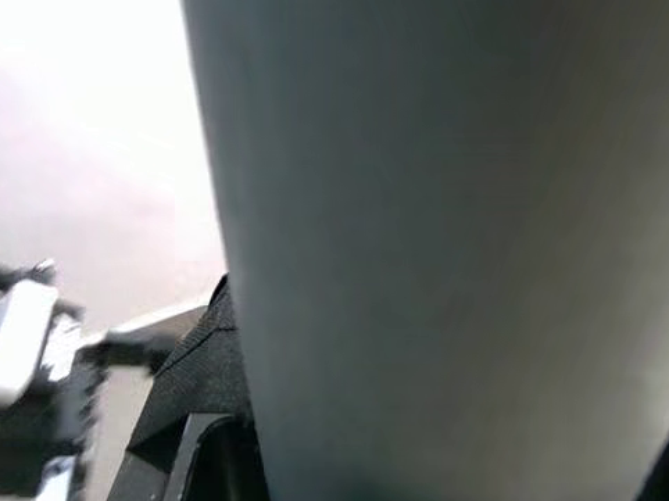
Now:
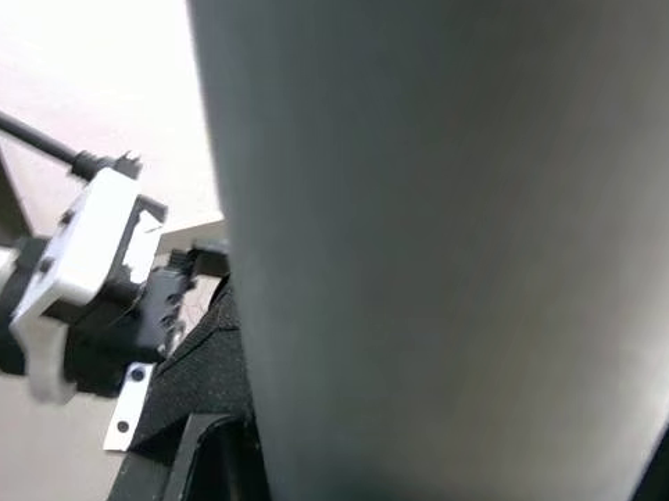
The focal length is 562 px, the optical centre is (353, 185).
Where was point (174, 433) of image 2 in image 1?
on the gripper
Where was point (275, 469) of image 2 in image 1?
on the gripper
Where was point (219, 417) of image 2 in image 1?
on the gripper
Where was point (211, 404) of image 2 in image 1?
on the gripper
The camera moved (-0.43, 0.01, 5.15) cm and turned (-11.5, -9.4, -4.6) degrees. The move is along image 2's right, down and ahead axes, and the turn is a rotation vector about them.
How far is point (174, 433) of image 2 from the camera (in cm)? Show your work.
In image 1: it moves with the camera, so can't triangulate
Depth ≈ 6.2 cm
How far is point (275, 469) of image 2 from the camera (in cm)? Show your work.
In image 1: it moves with the camera, so can't triangulate
Depth ≈ 6.6 cm
